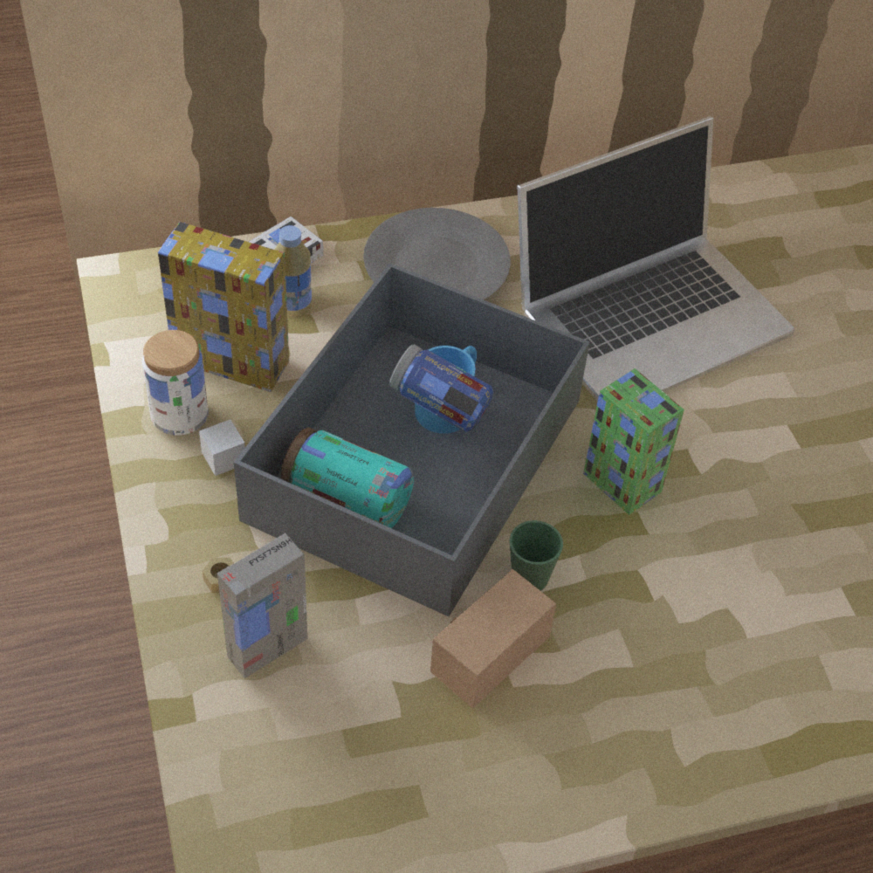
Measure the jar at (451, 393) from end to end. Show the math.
True size ≈ 12.5 cm
Edge pixels: (398, 363), (484, 412)
Apparent size = √((484 - 398)² + (412 - 363)²) = 99 px
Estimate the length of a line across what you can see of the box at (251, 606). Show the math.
True size ≈ 10.2 cm
Edge pixels: (221, 611), (305, 600)
Apparent size = √((305 - 221)² + (611 - 600)²) = 85 px
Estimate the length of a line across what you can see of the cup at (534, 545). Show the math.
True size ≈ 7.3 cm
Edge pixels: (521, 575), (545, 522)
Apparent size = √((545 - 521)² + (575 - 522)²) = 58 px
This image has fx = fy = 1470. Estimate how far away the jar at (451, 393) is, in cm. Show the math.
Distance from the camera = focal length × true size / apparent size = 1470 × 12.5 / 99 = 185.6 cm
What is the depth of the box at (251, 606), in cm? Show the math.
Distance from the camera = focal length × true size / apparent size = 1470 × 10.2 / 85 = 176.4 cm
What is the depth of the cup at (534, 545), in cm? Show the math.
Distance from the camera = focal length × true size / apparent size = 1470 × 7.3 / 58 = 185.0 cm
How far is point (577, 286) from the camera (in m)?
2.154
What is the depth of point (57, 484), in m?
2.698
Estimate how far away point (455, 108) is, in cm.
227.1
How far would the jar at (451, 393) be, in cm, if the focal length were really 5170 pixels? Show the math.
Distance from the camera = focal length × true size / apparent size = 5170 × 12.5 / 99 = 652.8 cm
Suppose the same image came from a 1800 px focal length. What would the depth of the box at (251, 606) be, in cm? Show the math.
Distance from the camera = focal length × true size / apparent size = 1800 × 10.2 / 85 = 216.0 cm
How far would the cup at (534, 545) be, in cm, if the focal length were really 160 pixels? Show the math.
Distance from the camera = focal length × true size / apparent size = 160 × 7.3 / 58 = 20.1 cm
